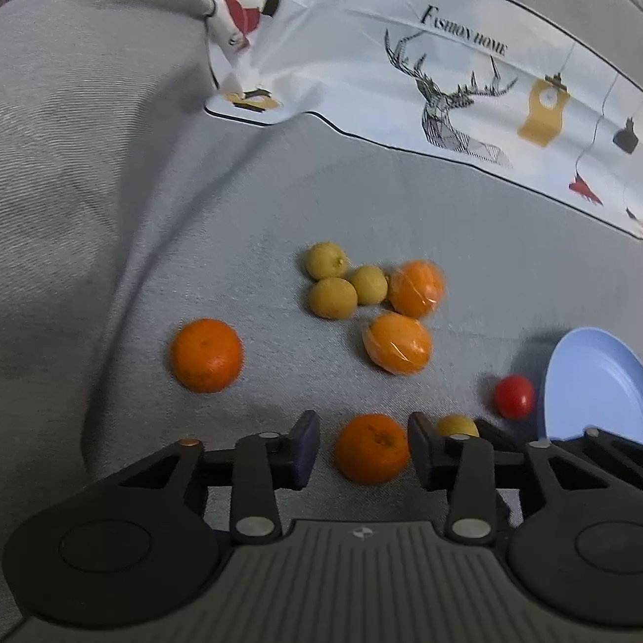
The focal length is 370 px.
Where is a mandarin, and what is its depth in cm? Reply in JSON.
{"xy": [372, 447], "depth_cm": 17.7}
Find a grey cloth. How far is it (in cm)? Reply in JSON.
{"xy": [474, 237], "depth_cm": 32.1}
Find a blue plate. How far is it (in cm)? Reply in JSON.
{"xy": [608, 390], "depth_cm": 28.7}
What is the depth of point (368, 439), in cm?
17.9
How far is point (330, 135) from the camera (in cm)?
31.1
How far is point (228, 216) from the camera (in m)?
0.239
